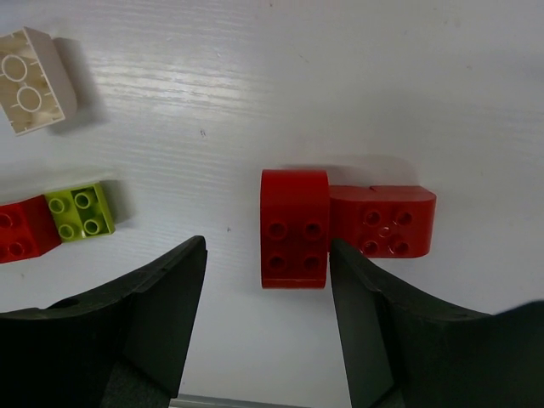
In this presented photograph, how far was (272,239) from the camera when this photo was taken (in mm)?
152

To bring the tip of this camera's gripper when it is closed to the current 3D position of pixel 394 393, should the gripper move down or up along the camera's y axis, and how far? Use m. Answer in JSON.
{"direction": "down", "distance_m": 0.022}

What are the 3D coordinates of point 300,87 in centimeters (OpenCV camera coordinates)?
(1.2, -6.5, 18.9)

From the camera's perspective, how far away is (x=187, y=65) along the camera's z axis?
0.187 metres

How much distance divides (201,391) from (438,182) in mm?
222

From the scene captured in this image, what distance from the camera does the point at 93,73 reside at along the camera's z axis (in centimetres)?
18.9

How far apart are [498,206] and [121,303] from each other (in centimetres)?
21.6

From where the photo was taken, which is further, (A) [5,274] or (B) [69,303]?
(A) [5,274]

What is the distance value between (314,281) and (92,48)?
0.578 ft

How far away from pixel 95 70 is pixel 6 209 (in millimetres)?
90

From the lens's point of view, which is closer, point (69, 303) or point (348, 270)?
point (69, 303)

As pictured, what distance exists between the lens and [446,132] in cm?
19.4

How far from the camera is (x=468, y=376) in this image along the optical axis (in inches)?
1.77

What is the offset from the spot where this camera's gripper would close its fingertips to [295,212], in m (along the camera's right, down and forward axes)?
(0.013, -0.014, 0.000)

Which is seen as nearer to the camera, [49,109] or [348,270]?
[348,270]

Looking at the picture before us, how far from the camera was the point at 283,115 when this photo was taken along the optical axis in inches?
7.61

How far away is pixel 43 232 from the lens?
18.5 cm

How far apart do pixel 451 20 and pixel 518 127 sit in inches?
2.86

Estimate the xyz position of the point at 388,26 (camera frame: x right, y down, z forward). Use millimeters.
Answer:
(60, -95, 180)

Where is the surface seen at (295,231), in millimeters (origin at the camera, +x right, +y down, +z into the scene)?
(7, 14, 151)

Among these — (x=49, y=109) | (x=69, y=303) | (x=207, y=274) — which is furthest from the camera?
(x=207, y=274)

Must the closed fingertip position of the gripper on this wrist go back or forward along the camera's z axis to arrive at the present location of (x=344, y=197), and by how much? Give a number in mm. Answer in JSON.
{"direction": "forward", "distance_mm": 22}

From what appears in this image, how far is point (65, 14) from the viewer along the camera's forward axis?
18.1 cm

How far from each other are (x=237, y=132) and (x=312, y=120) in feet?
0.145

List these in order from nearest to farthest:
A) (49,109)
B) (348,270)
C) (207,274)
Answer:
(348,270) < (49,109) < (207,274)

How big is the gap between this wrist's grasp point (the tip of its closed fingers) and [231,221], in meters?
0.067

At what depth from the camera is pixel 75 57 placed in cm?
18.7
